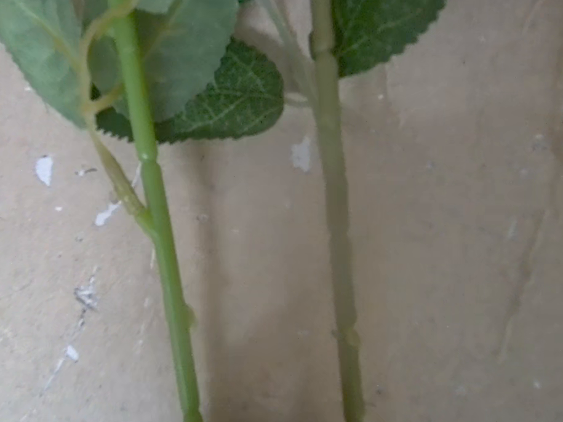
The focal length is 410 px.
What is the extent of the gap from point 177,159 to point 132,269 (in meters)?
0.030

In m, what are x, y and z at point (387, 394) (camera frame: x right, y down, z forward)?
(0.025, 0.042, 0.104)

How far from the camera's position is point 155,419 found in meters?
0.104

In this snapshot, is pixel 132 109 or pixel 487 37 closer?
pixel 132 109

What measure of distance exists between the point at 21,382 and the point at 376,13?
12.6cm

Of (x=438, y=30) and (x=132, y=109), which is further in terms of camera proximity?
(x=438, y=30)

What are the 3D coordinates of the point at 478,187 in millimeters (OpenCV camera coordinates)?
(47, -5, 109)

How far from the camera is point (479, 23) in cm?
11.2

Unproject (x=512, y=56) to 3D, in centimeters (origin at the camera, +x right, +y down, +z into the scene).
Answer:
(5.6, -3.5, 11.1)

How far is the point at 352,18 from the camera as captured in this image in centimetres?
10.1

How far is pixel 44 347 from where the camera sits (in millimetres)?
105

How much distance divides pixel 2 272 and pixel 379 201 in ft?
0.342

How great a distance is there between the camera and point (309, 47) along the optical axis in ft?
0.365

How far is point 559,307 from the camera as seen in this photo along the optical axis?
0.348 feet

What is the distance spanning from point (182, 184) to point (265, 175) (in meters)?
0.022

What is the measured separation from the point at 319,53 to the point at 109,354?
9.1cm

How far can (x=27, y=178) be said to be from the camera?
109 millimetres

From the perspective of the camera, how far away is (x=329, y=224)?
0.108m

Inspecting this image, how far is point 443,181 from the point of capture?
0.109m
